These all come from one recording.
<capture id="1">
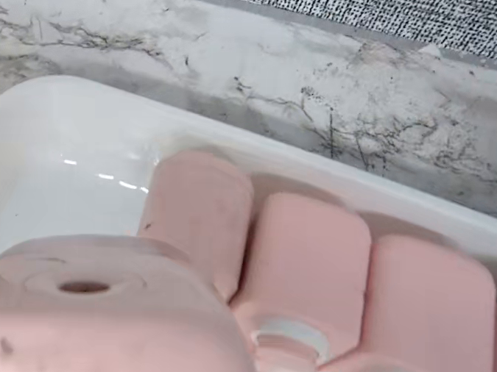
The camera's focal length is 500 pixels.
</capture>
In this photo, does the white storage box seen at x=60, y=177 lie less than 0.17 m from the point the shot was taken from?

No

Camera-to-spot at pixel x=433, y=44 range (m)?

0.492 m

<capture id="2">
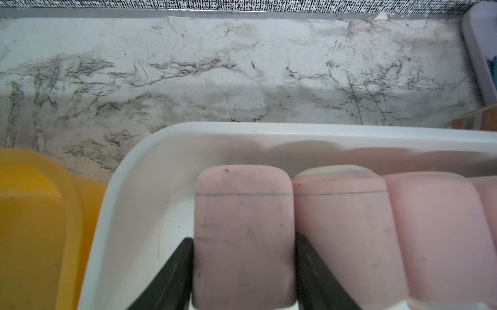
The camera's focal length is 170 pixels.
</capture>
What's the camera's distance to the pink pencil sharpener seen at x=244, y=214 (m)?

0.089 m

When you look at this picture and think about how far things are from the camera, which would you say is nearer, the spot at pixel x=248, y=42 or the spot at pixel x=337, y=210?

The spot at pixel x=337, y=210

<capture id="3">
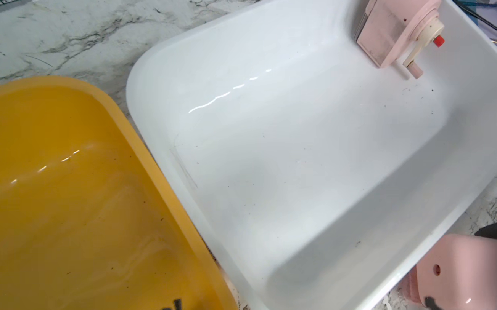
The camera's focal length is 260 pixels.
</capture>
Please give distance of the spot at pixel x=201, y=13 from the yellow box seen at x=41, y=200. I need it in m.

0.240 m

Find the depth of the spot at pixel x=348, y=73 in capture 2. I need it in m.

0.216 m

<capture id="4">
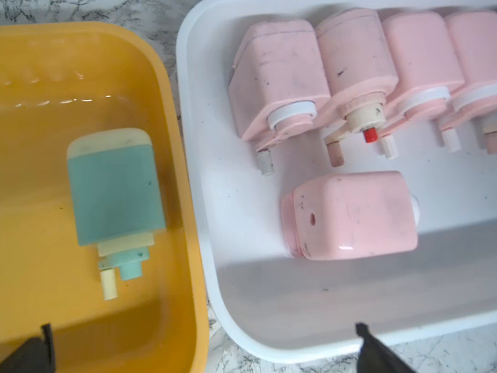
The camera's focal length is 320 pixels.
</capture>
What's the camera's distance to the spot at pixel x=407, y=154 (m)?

0.333 m

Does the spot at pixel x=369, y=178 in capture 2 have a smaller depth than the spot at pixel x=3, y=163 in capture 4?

Yes

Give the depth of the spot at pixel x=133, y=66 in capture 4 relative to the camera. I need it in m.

0.225 m

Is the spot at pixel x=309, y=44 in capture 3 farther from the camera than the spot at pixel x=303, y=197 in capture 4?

Yes

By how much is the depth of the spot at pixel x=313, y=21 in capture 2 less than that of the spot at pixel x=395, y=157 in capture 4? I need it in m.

0.083 m

